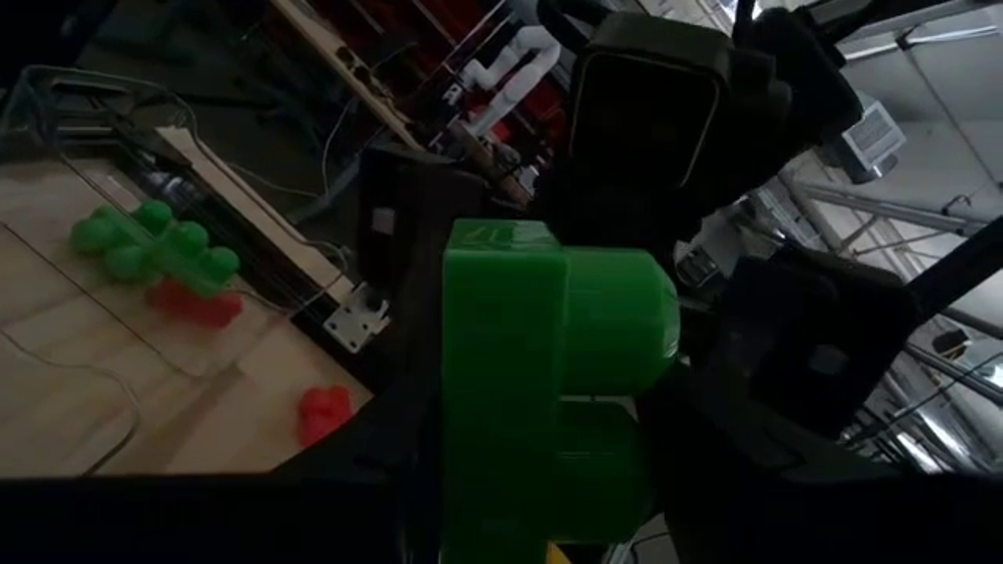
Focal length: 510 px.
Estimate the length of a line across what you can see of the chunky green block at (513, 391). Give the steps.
True size ~ 3.3 cm
Opposite edges: (442, 391), (638, 391)
Size in the image = 638 - 442 = 196 px
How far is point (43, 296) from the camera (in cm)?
36.2
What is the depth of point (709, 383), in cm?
8.6
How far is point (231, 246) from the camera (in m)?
0.559
